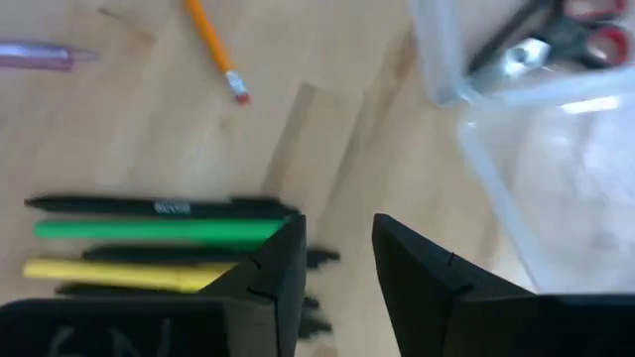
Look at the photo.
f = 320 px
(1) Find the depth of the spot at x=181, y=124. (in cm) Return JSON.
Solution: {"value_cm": 19.2}
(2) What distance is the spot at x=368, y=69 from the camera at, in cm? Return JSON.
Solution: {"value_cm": 22.3}
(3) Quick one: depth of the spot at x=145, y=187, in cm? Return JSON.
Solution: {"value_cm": 18.6}
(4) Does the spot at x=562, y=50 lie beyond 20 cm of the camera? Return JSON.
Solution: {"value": true}
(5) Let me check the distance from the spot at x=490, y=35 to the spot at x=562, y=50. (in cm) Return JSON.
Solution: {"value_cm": 6.6}
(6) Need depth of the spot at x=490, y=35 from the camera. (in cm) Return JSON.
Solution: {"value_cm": 25.0}
